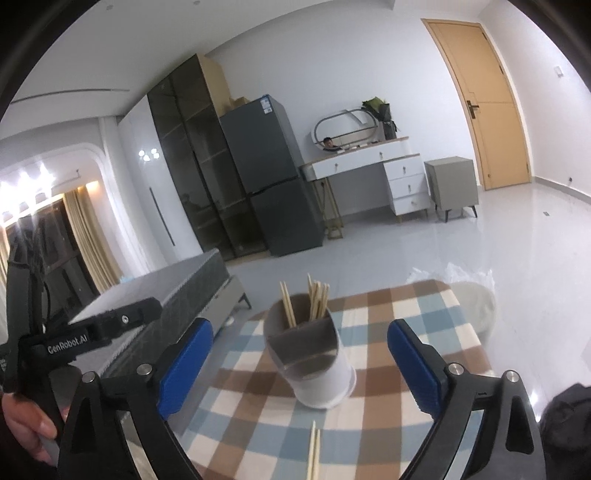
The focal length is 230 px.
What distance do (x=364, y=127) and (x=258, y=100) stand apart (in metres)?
1.032

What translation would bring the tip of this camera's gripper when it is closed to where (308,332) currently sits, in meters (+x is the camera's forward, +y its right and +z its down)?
(0.207, 0.011, 0.080)

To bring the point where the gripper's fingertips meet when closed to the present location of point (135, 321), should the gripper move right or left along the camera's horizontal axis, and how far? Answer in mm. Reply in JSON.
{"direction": "left", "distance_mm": 121}

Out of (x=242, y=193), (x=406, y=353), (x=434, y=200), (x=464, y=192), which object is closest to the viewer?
(x=406, y=353)

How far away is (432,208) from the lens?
1869 millimetres

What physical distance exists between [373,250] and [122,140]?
3.187 metres

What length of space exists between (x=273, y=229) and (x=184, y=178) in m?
1.113

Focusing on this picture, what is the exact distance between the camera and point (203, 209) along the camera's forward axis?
7.080 feet

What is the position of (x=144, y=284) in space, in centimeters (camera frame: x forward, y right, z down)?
(123.4, -102.5, 18.6)

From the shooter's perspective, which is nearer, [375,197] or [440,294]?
[440,294]

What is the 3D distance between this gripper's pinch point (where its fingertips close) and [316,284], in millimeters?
208

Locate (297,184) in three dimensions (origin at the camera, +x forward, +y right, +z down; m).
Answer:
(1.793, -0.030, -0.590)

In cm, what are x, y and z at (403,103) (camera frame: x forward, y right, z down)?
(171.6, 101.5, -152.2)

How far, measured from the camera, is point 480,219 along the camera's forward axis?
1396 mm

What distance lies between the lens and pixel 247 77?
186.7 centimetres

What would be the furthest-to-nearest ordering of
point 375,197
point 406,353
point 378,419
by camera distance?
point 375,197 > point 378,419 > point 406,353

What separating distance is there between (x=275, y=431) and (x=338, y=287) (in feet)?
3.492

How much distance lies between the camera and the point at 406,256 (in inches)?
53.91

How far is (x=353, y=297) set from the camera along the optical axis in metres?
0.600

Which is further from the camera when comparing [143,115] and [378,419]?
[143,115]

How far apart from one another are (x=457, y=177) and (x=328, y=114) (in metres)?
1.350

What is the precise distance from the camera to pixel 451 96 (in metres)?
1.539

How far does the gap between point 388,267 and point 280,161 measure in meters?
1.158

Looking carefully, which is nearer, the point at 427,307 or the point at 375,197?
the point at 427,307

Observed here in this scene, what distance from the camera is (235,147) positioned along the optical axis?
172.0 centimetres

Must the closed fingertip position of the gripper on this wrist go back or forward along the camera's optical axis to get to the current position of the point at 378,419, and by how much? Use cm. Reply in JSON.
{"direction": "forward", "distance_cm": 14.4}

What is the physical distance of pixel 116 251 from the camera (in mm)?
2881
